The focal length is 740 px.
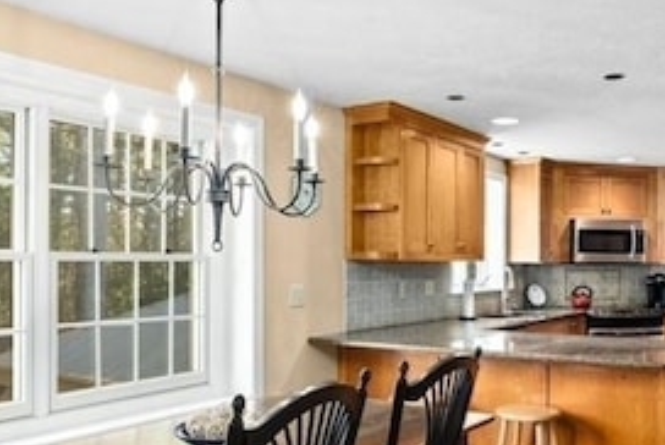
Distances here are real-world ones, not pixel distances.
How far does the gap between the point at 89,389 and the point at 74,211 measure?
2.53 feet

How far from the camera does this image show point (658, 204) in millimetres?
6982

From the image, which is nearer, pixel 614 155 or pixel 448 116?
pixel 448 116

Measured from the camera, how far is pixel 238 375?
3957mm

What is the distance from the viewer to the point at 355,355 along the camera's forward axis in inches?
173

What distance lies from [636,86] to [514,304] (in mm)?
3385

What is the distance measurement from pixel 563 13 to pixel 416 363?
2141 millimetres

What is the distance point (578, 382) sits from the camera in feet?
12.0

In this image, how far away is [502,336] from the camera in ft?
15.0

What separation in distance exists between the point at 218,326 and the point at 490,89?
1.94 m

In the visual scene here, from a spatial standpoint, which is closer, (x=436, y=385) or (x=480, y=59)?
(x=436, y=385)

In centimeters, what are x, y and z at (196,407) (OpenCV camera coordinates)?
(-66, 93, 371)

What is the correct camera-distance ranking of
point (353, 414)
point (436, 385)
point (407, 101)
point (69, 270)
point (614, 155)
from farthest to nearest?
point (614, 155) → point (407, 101) → point (69, 270) → point (436, 385) → point (353, 414)

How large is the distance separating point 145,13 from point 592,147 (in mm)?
4155

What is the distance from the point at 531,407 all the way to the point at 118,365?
6.70 ft

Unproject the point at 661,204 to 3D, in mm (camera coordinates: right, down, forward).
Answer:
(3236, -177, 6965)

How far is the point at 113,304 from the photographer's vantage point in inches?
135

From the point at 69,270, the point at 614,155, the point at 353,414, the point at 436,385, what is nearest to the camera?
the point at 353,414

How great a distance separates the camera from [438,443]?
230 cm

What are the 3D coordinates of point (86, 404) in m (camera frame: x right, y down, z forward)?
(-1.04, 0.79, 3.23)

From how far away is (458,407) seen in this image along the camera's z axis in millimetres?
2365

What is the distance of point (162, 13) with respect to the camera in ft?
9.78

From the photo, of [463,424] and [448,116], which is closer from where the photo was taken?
[463,424]
